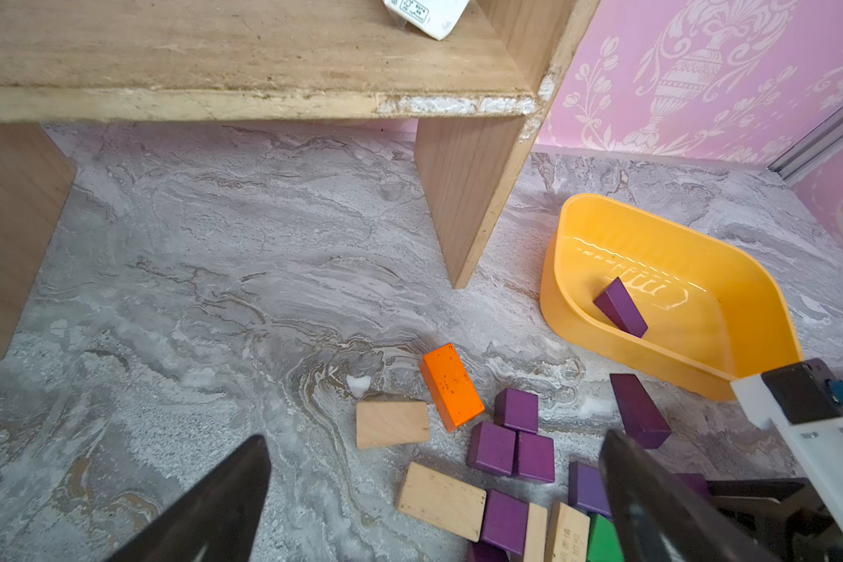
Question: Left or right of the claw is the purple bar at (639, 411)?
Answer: Right

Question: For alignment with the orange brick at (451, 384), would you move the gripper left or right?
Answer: Right

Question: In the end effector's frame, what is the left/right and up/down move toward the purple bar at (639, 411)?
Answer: 18.8 cm right, then 17.3 cm down

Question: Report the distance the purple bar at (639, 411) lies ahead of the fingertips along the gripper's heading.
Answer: 15.6 cm

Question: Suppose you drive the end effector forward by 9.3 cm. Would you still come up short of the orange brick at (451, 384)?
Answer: Yes

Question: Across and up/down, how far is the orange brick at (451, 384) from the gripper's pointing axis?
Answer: 1.3 cm right, then 13.0 cm down

